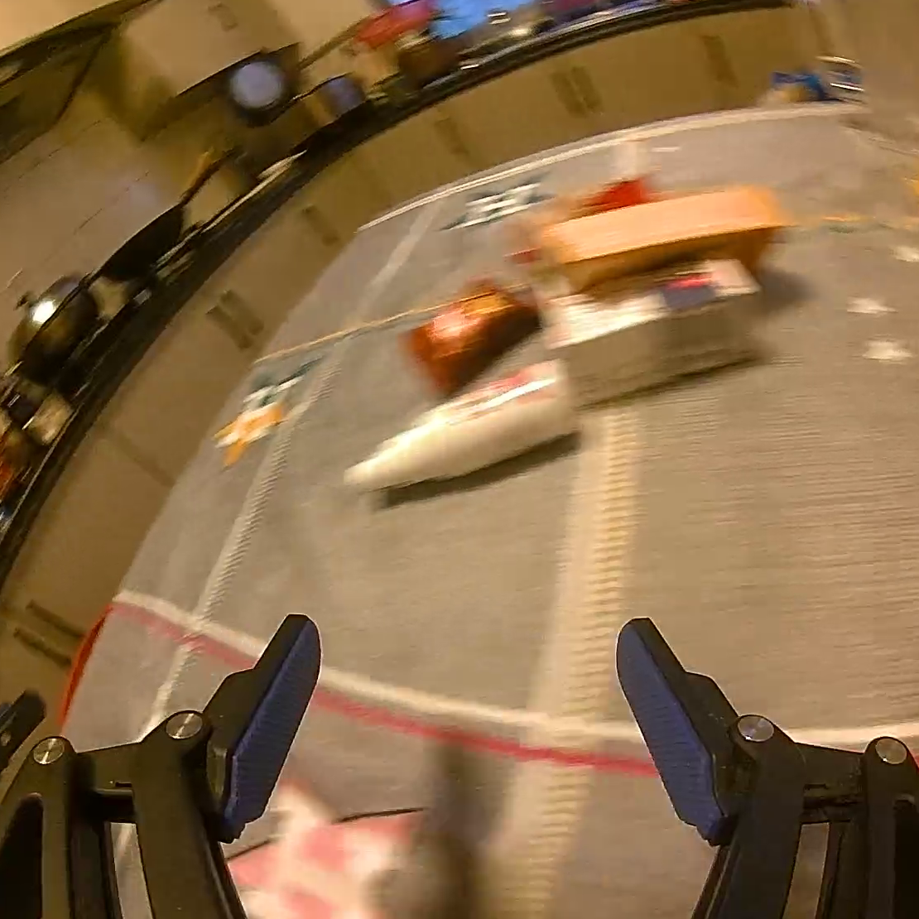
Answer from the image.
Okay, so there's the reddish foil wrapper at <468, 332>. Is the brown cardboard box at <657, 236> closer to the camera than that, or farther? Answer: closer
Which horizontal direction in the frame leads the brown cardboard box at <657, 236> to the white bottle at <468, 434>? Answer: left
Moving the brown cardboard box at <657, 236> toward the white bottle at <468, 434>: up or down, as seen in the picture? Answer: down
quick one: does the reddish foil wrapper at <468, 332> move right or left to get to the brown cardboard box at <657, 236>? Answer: right
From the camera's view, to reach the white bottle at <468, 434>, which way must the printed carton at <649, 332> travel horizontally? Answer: left
